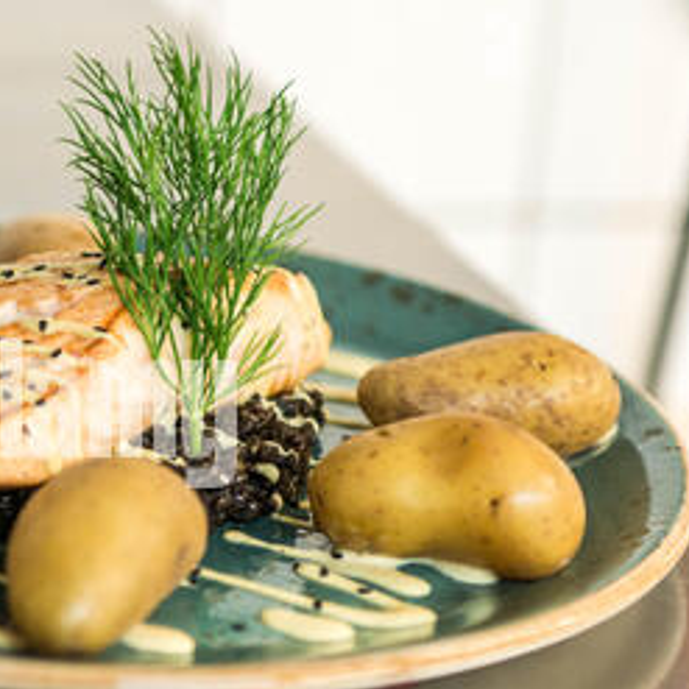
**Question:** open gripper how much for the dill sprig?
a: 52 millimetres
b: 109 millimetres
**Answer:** a

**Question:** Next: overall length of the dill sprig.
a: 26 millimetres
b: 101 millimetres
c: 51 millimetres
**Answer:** b

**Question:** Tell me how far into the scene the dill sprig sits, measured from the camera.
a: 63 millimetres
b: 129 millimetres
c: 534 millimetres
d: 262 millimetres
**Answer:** c

